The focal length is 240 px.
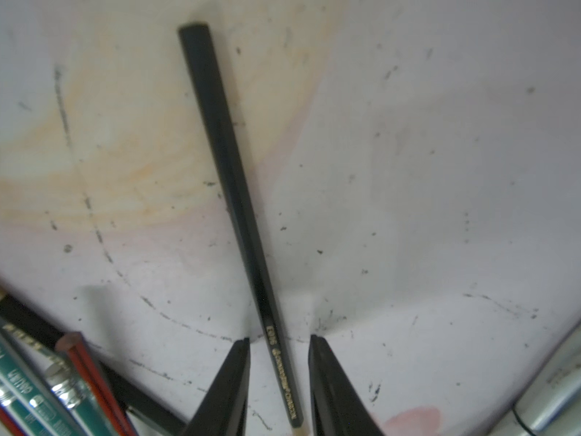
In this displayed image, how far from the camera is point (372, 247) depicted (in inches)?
3.49

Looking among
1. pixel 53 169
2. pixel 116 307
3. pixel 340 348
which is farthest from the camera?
pixel 340 348

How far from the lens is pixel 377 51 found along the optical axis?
63 millimetres

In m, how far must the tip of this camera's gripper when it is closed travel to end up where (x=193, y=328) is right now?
0.035

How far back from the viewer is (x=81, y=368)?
0.080 meters

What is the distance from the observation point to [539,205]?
8.8 cm

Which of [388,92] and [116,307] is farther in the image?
[116,307]

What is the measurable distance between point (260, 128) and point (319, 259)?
47mm

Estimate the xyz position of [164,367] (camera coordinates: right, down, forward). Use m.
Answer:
(-0.055, 0.061, 0.105)

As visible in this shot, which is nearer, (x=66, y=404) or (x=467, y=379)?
(x=66, y=404)

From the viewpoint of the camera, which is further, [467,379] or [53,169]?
[467,379]

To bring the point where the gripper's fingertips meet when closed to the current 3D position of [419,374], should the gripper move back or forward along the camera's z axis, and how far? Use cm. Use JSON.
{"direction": "forward", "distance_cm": 2.6}

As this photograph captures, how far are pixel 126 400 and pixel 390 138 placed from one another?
0.142 m

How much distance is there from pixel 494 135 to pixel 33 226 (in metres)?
0.145

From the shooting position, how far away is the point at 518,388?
0.437 ft

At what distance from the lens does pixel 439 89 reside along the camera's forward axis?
6.9 cm

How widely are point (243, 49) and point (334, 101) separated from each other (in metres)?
0.027

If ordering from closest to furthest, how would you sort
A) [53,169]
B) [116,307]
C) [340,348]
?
[53,169] → [116,307] → [340,348]

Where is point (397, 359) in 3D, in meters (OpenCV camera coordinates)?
(0.049, 0.061, 0.116)

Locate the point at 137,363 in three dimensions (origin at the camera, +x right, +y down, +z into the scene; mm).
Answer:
(-66, 58, 102)

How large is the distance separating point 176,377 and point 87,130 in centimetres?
10.0

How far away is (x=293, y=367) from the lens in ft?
0.368

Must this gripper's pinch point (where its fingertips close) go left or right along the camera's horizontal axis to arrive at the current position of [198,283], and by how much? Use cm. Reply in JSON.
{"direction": "left", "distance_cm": 2.9}

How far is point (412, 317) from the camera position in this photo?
10.5 cm

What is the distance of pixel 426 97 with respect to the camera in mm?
70

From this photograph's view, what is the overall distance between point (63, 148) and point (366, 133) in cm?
8.7

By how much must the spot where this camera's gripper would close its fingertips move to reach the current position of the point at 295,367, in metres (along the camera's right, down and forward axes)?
(0.007, 0.014, 0.016)
